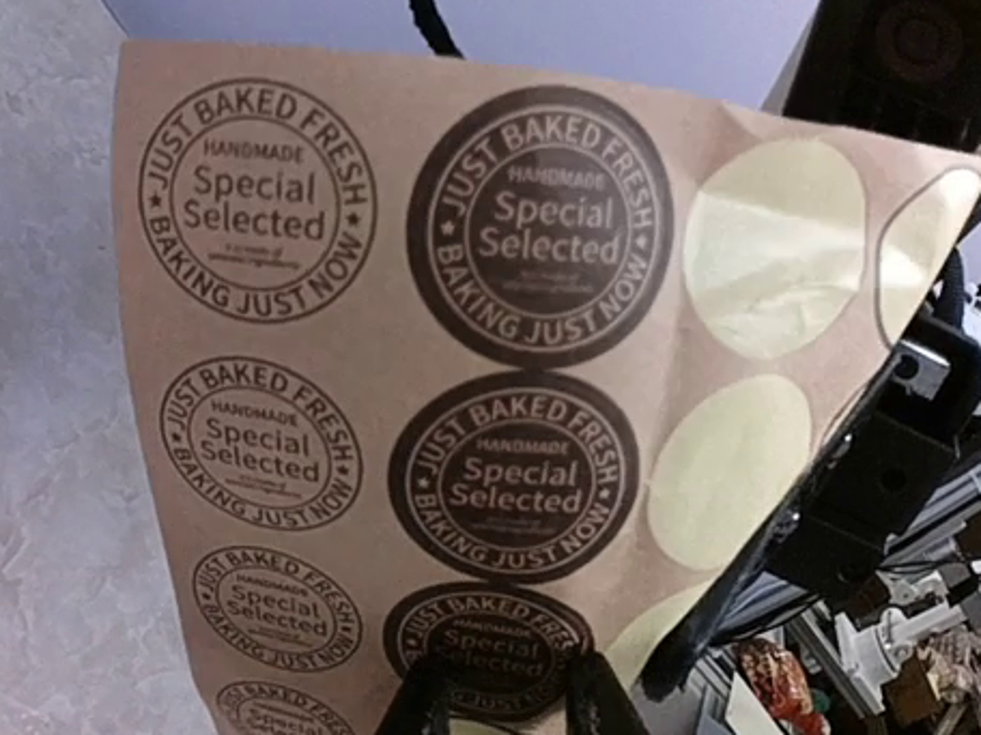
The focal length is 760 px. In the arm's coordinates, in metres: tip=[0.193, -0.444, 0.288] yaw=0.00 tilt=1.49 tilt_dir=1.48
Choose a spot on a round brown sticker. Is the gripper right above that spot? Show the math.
Round brown sticker: pixel (254, 177)
Where the gripper would land: (508, 682)
Offset right in the picture ≈ -0.065 m
Offset up in the picture ≈ 0.015 m
Picture right, in the arm's axes = (cos(yaw), sin(yaw)) = (cos(0.00), sin(0.00)) = (1.000, 0.000)
Picture up, in the arm's axes = (-sin(yaw), cos(yaw)) = (0.000, 1.000)
Move = offset right * picture right + offset up * picture up = -0.065 * (1.000, 0.000) + 0.015 * (0.000, 1.000) = (-0.065, 0.015) m
Goal = tip + move = (0.193, -0.444) + (-0.065, 0.015) = (0.128, -0.429) m
Distance to move = sqrt((-0.065)^2 + 0.015^2) = 0.067 m
Lined up (within 0.02 m)? 0.067 >= 0.02, so no
